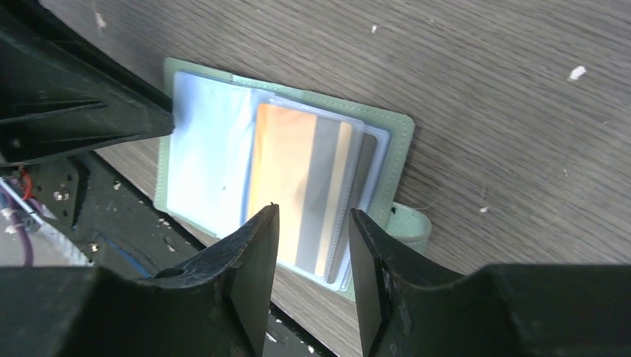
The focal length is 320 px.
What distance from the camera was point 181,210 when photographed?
217mm

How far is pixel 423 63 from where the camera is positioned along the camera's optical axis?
139mm

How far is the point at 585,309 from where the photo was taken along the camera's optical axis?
0.104ft

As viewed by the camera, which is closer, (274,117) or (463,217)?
(463,217)

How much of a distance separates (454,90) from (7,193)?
1.454 ft

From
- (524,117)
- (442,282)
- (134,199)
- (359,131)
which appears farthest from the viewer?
(134,199)

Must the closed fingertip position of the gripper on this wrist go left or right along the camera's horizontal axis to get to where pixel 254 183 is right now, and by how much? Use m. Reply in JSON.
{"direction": "left", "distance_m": 0.033}

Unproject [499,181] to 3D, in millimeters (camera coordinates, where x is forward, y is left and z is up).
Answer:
(137, -78, -1)

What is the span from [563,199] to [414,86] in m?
0.076

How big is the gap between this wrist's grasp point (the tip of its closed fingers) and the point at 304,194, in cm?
2.3

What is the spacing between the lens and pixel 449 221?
0.491 feet

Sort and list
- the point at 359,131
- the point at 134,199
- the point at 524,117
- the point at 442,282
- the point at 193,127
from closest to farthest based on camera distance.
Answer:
the point at 442,282, the point at 524,117, the point at 359,131, the point at 193,127, the point at 134,199

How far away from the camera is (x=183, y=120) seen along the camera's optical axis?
0.200m

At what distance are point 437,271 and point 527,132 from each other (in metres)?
0.087

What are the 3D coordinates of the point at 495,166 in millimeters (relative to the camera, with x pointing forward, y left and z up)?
(136, -76, 5)

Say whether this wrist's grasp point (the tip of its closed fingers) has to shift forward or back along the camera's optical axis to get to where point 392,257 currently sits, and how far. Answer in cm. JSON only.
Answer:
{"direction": "back", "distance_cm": 6.2}

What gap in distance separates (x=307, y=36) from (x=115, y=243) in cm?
24.1

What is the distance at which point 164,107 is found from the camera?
19.5 centimetres

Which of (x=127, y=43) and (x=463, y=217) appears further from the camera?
(x=127, y=43)

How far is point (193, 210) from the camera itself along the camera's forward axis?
8.34 inches

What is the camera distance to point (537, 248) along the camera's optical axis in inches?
5.36

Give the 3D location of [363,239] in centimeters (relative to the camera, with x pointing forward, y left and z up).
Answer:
(10.3, -1.5, -1.9)

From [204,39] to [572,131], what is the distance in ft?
0.613

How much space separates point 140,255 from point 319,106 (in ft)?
0.677

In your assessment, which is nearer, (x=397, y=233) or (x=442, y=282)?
(x=442, y=282)

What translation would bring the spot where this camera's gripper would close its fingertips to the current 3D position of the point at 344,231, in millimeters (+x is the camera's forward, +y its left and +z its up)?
(17, -17, -10)

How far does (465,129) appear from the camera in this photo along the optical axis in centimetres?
13.8
